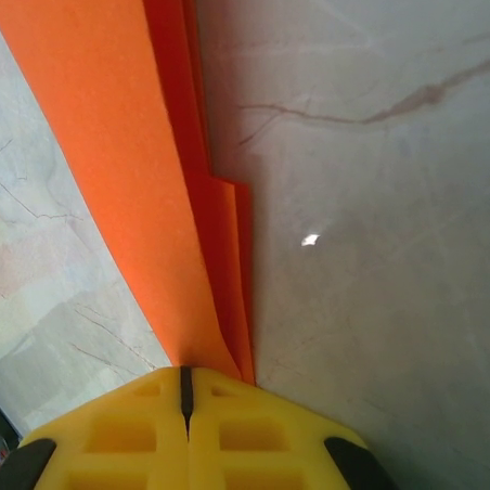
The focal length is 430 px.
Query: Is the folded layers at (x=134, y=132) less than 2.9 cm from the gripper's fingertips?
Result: No
